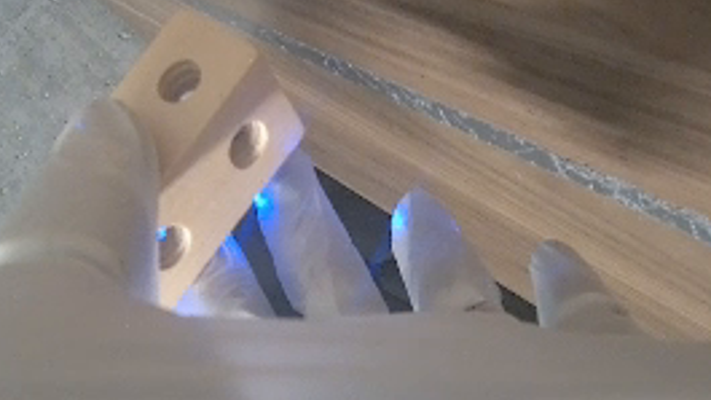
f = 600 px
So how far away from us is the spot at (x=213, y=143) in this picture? It's roughly 13.5cm from the lens.
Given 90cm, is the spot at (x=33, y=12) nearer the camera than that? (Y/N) Y.
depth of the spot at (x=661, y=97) Somewhere near 17.6cm.
